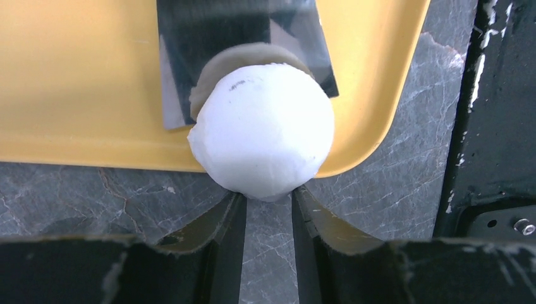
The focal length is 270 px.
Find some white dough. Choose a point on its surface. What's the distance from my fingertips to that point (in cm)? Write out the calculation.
Where the fingertips would meet: at (268, 187), depth ~ 14.9 cm
White dough: at (261, 135), depth ~ 10.9 cm
Ahead = object depth - fingertip depth = 10.9 - 14.9 = -4.0 cm
Right of the fingertips ~ -0.2 cm
Down from the fingertips ~ -2.5 cm
Straight-line distance = sqrt(ahead**2 + right**2 + down**2) = sqrt((-4.0)**2 + (-0.2)**2 + (-2.5)**2) = 4.7 cm
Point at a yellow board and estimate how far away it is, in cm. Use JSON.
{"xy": [81, 104], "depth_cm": 12.2}
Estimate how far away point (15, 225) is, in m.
0.149
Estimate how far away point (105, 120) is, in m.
0.127
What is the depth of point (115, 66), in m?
0.117
